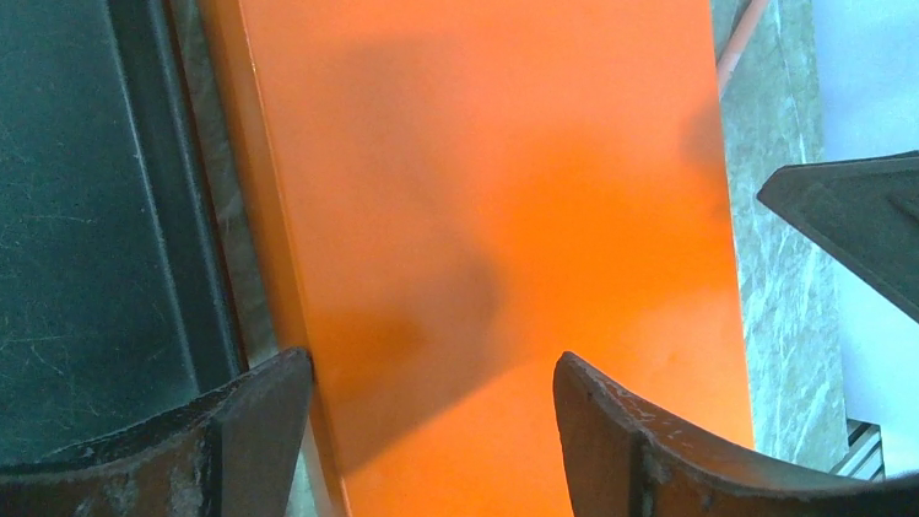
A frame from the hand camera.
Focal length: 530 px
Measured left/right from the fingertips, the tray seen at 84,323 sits 11.5 centimetres to the left.
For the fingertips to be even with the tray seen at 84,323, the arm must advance 2.0 centimetres.
